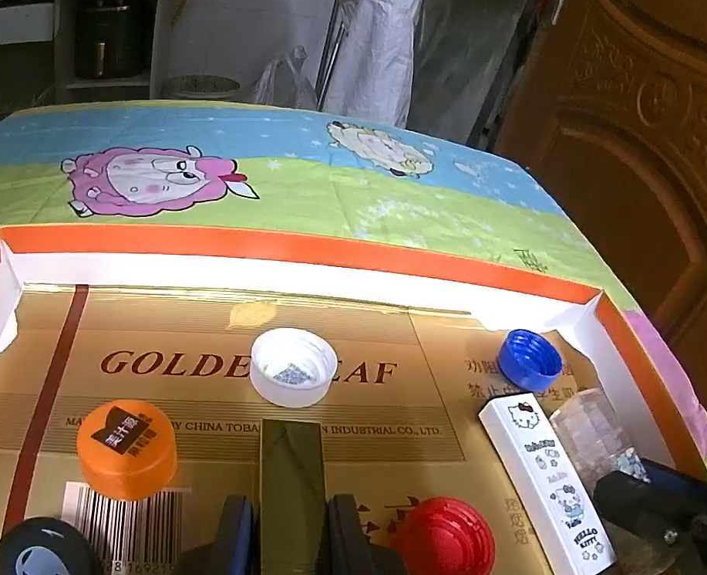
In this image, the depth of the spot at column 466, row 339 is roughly 21.9 centimetres.
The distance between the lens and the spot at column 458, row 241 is 30.5 centimetres.
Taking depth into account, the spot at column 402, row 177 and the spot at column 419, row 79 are 135.8 centimetres apart.
